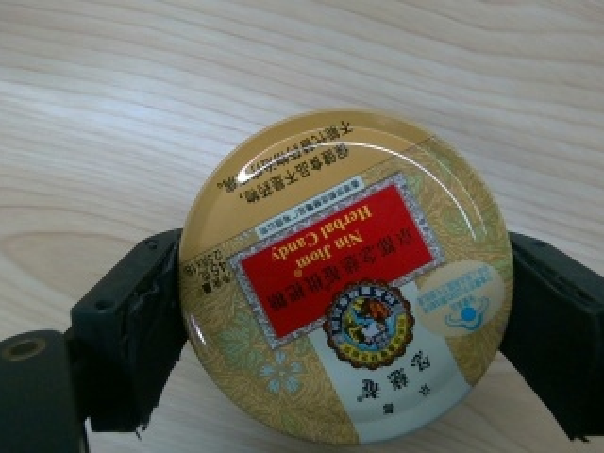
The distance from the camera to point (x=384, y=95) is 14 cm.
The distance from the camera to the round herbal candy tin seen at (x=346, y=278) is 7 cm.
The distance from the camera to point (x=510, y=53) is 14 cm.
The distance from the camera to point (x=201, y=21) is 14 cm.
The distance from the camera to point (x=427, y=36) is 14 cm.
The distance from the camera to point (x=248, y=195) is 8 cm.
